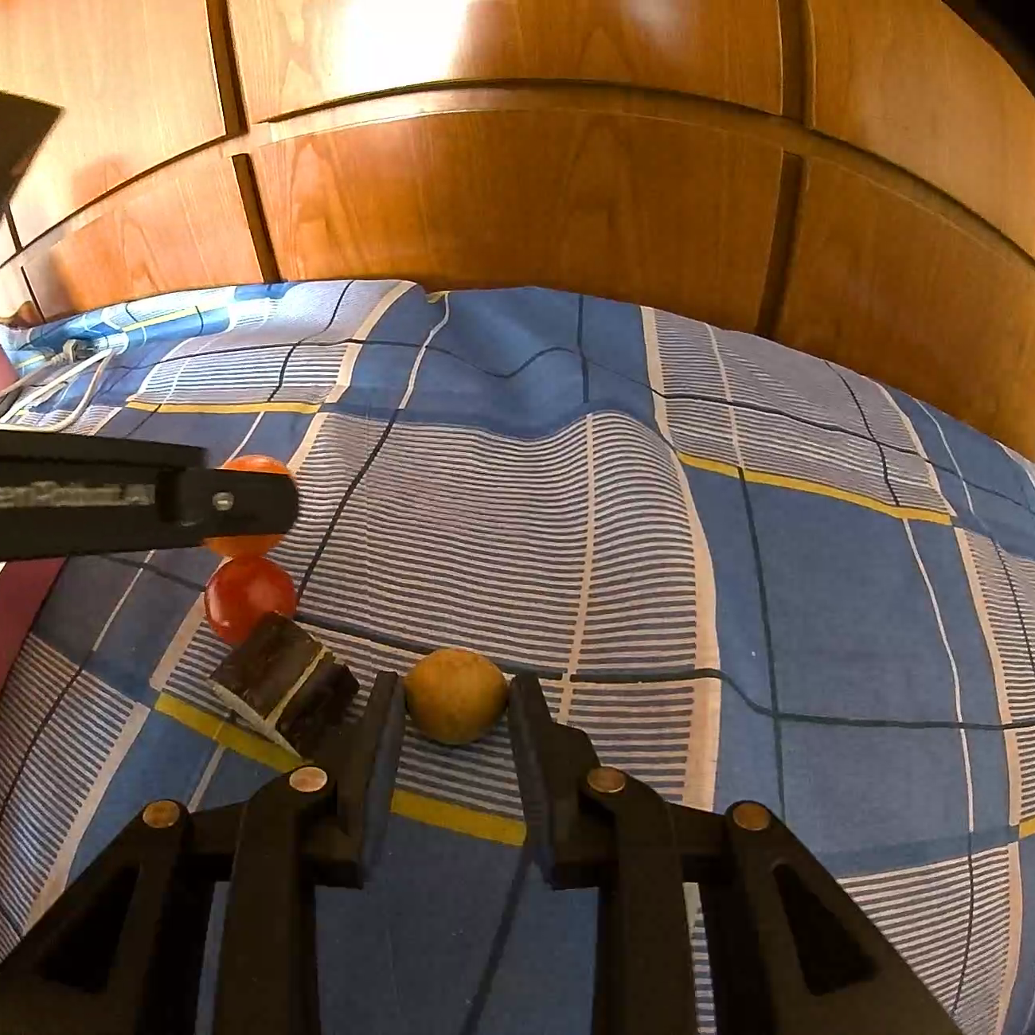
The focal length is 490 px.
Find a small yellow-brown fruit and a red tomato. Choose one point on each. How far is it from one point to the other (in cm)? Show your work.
Small yellow-brown fruit: at (455, 688), depth: about 11.7 cm
Red tomato: at (251, 587), depth: about 14.3 cm
Offset across the image: about 6.7 cm
Depth offset = 14.3 - 11.7 = 2.6 cm
Distance = sqrt(offset across the image^2 + depth offset^2) = sqrt(6.7^2 + 2.6^2) = 7.2 cm
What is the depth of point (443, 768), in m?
0.123
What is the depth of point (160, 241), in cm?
31.7
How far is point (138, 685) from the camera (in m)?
0.143
